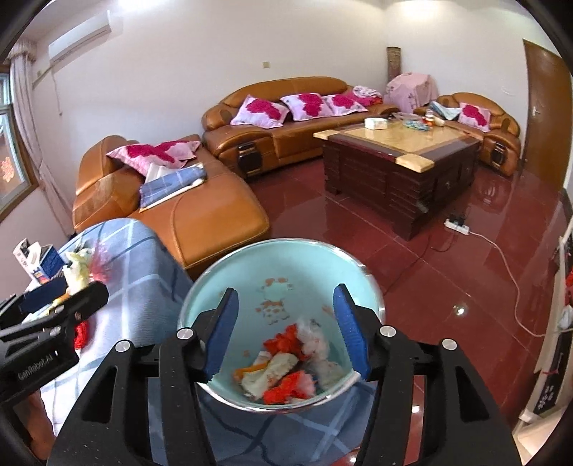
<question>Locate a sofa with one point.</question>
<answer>(x=201, y=204)</answer>
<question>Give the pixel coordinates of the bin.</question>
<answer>(x=283, y=323)</answer>
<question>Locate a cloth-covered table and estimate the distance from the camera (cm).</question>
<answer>(x=143, y=287), 24.8 cm</answer>
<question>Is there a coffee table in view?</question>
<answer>yes</answer>
